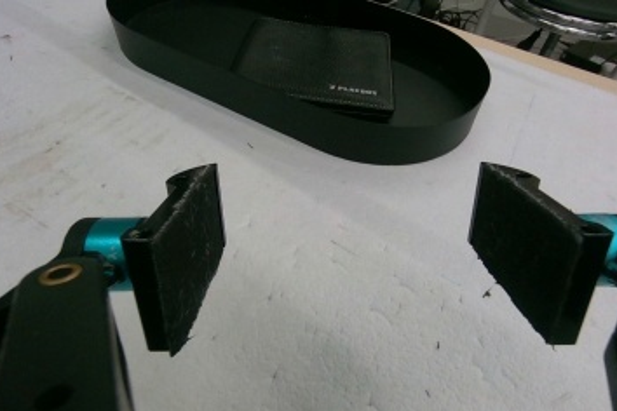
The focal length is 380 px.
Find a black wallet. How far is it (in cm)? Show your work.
Location: (323, 63)
Edges: (237, 56), (390, 75)
Span in pixels = √((390 - 237)² + (75 - 56)²) = 154 px
True span ≈ 10.9 cm
Depth = focal length × true span / span in pixels = 380 × 10.9 / 154 = 26.9 cm
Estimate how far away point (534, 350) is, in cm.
16.1
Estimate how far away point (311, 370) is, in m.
0.148
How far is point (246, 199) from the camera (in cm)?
20.3
